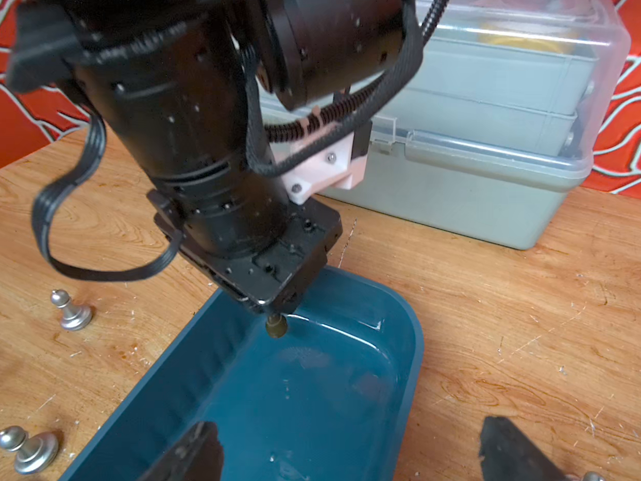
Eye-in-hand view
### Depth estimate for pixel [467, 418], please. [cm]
Its depth is about 26.3 cm.

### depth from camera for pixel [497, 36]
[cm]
About 28.1 cm.

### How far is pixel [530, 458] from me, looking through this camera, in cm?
Roughly 7.2 cm from the viewpoint.

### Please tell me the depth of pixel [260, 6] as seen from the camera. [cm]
Looks like 12.9 cm.

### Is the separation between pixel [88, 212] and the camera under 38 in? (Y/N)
Y

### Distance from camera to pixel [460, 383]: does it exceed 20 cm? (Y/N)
Y

